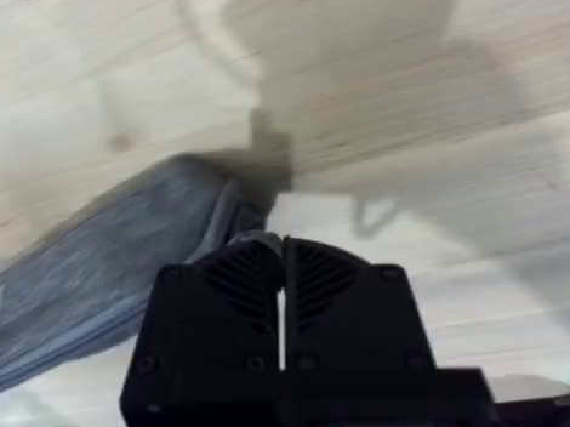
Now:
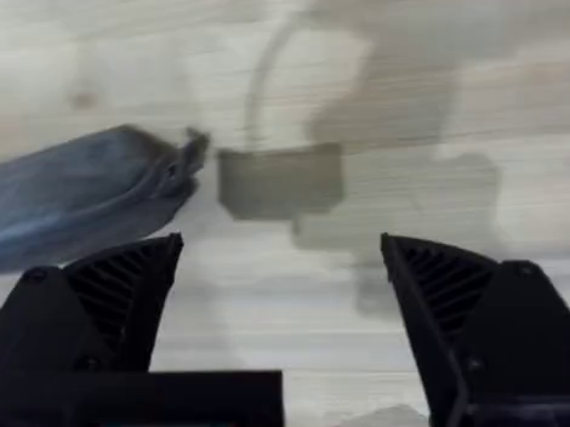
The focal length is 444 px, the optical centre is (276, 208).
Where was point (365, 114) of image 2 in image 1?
[476, 89]
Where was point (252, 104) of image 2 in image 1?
[325, 106]
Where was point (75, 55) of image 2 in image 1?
[96, 92]
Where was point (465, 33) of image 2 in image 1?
out of view
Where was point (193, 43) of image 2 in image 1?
[234, 47]
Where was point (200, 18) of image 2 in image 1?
[237, 13]
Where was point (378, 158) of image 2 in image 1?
[497, 138]
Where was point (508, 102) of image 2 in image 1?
out of view
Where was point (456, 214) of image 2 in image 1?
out of view
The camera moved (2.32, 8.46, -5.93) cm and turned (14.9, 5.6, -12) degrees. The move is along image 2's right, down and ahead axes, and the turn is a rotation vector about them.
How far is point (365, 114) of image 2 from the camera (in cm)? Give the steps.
In image 1: (476, 89)
Lens distortion: small
Without the rotation = (476, 89) rotated by (-14.9, -5.6, 12) degrees = (429, 245)
Disparity in y = 245 − 114 = 131 px
Pixels from centre = 245 − 208 = 37 px
Depth = (focal length × move down − pixels from centre × move ahead) ÷ disparity = (444 × 8.46 − 37 × (-5.93)) ÷ 131 = (3756.24 − (-219.41)) ÷ 131 = 3975.65 ÷ 131 = 30.3 cm
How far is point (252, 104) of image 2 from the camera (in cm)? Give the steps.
In image 1: (325, 106)
Lens distortion: small
Without the rotation = (325, 106) rotated by (-14.9, -5.6, 12) degrees = (288, 230)
Disparity in y = 230 − 104 = 126 px
Pixels from centre = 230 − 208 = 22 px
Depth = (focal length × move down − pixels from centre × move ahead) ÷ disparity = (444 × 8.46 − 22 × (-5.93)) ÷ 126 = (3756.24 − (-130.46)) ÷ 126 = 3886.7 ÷ 126 = 30.8 cm
